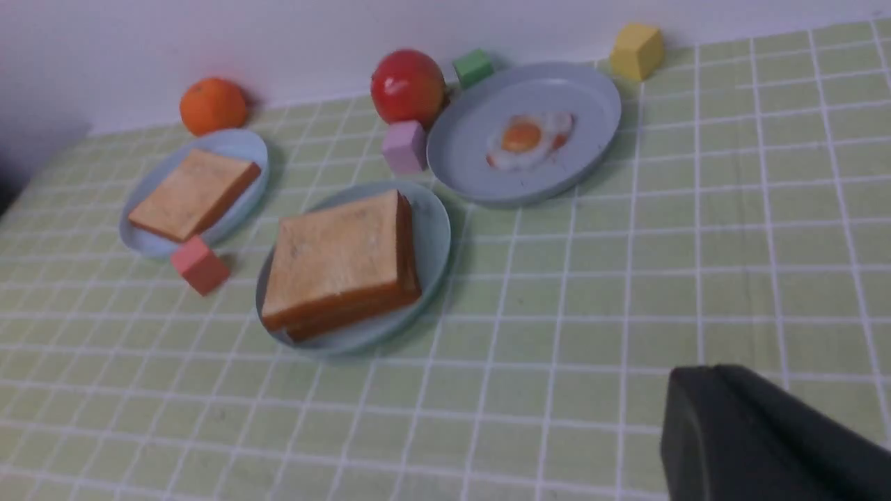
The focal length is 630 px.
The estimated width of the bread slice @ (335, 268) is 12.6 centimetres.
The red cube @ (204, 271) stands 3.7 centimetres high.
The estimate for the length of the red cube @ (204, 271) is 5.2 centimetres.
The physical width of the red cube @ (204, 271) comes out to 3.7 centimetres.
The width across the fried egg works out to 7.7 centimetres.
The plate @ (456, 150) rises 2.0 centimetres from the table.
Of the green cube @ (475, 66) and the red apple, the red apple is taller.
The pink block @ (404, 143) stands 3.6 centimetres high.
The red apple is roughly 7.4 centimetres across.
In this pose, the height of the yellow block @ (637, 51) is 3.6 centimetres.
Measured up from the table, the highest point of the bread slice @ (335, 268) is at 4.6 centimetres.
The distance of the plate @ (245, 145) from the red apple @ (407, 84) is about 24.7 centimetres.
